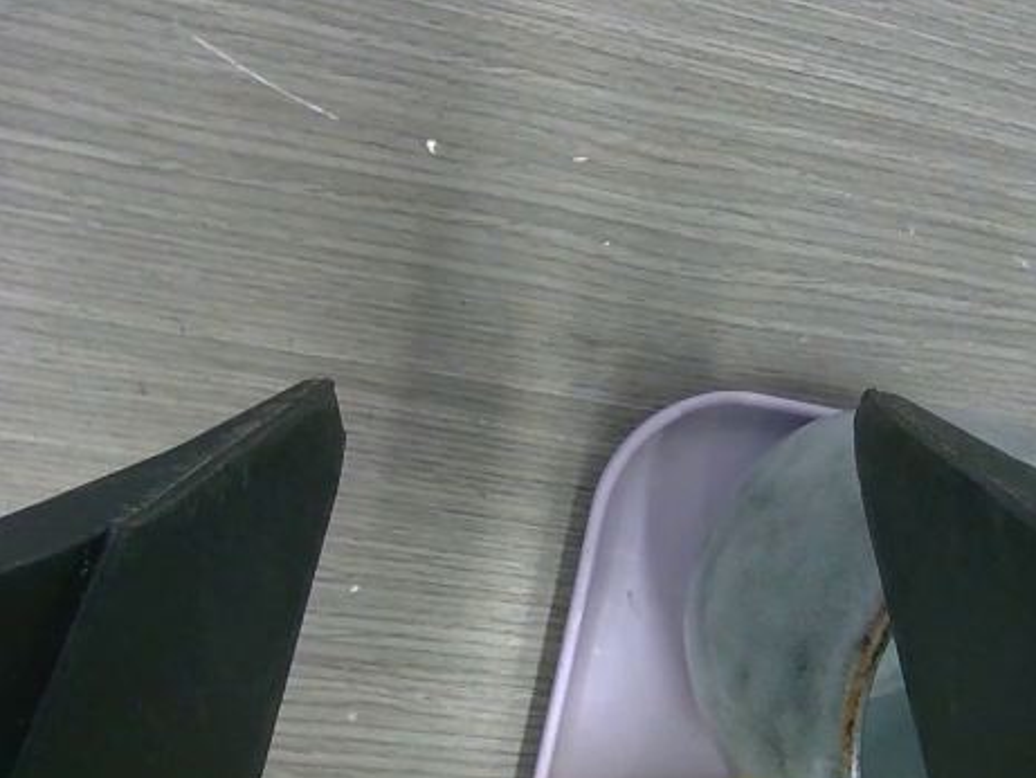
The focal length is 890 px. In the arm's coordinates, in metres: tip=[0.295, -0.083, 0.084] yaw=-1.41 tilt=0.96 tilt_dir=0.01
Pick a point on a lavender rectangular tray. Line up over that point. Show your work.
Lavender rectangular tray: pixel (632, 761)
Going straight down, the gripper lands at: (539, 392)
Offset right in the picture: about 0.025 m
Offset up in the picture: about -0.092 m
Picture right, in the arm's axes = (cos(yaw), sin(yaw)) = (cos(-1.41), sin(-1.41)) = (0.160, -0.987)
Picture up, in the arm's axes = (-sin(yaw), cos(yaw)) = (0.987, 0.160)
Move = offset right * picture right + offset up * picture up = 0.025 * (0.160, -0.987) + (-0.092) * (0.987, 0.160) = (-0.087, -0.039) m
Target = tip + move = (0.295, -0.083) + (-0.087, -0.039) = (0.208, -0.122) m
Distance to move = sqrt((-0.087)^2 + (-0.039)^2) = 0.095 m
Lined up before moving (within 0.02 m)? 0.095 >= 0.02, so no
